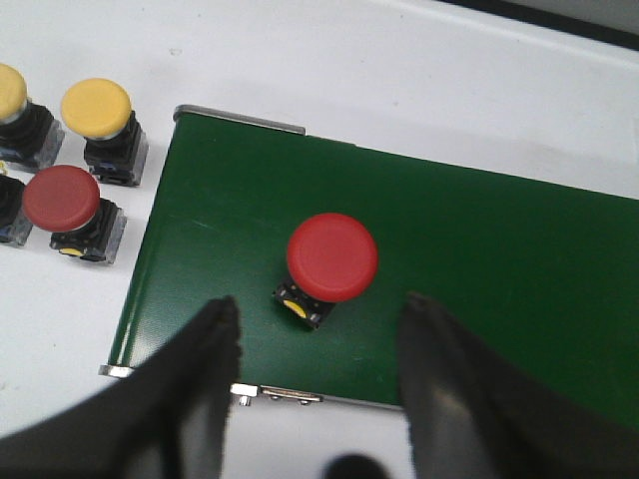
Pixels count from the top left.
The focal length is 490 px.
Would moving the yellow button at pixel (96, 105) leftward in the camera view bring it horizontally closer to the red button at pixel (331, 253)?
no

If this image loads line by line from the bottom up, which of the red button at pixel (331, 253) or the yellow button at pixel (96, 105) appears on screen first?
the red button

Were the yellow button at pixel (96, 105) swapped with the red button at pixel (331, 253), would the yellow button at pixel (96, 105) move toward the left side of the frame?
no

